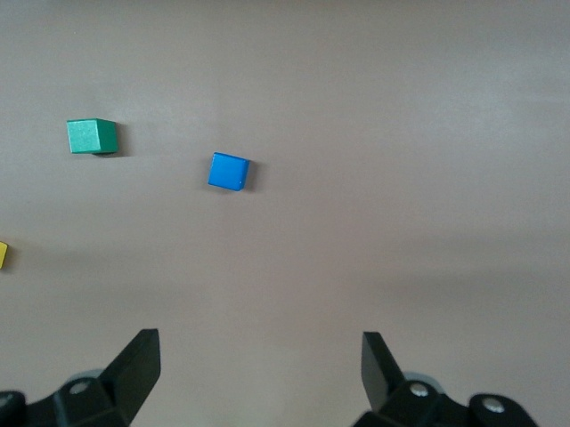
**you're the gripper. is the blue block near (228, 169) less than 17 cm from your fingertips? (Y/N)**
N

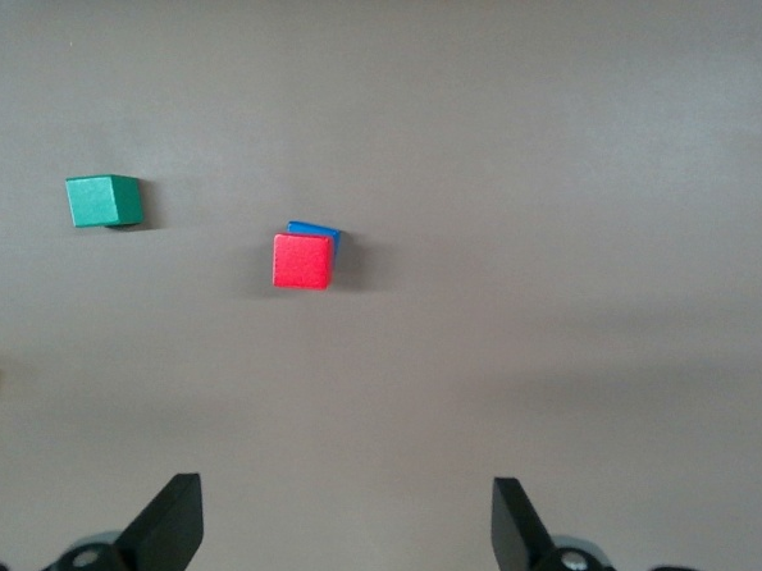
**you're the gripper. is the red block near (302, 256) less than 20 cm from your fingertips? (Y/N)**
N

